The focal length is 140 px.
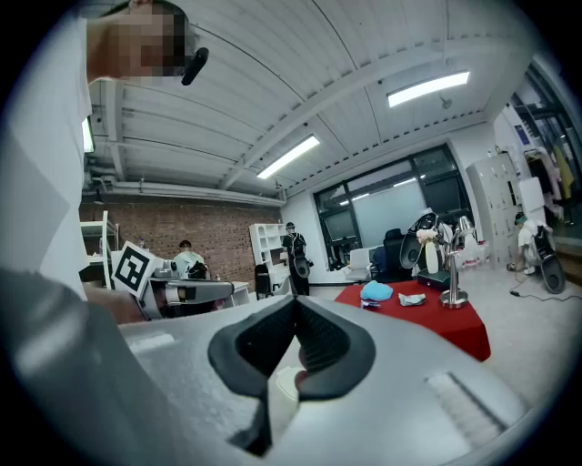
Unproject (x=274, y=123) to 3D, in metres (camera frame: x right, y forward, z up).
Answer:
(-0.265, 1.614, 1.476)

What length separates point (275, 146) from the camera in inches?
81.47

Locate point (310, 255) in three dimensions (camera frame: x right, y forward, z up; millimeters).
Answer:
(465, 3653, -683)

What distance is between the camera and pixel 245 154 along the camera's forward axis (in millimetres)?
2081

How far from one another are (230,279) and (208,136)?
257.4 centimetres

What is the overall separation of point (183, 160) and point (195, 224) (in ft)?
3.859

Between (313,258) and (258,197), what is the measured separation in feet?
6.863

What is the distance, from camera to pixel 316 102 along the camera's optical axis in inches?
47.46

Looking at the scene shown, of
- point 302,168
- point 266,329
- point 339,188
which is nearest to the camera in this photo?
point 266,329

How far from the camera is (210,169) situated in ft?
7.303

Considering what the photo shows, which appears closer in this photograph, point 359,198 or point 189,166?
point 189,166

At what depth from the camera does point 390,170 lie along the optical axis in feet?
8.658

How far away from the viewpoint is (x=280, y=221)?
4141mm

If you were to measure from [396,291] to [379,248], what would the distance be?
215.1 cm

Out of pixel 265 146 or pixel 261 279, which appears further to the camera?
pixel 261 279

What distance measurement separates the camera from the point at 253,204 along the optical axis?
138.98 inches

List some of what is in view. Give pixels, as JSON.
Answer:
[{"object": "table", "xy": [437, 319]}]

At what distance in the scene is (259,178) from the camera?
303.5 centimetres
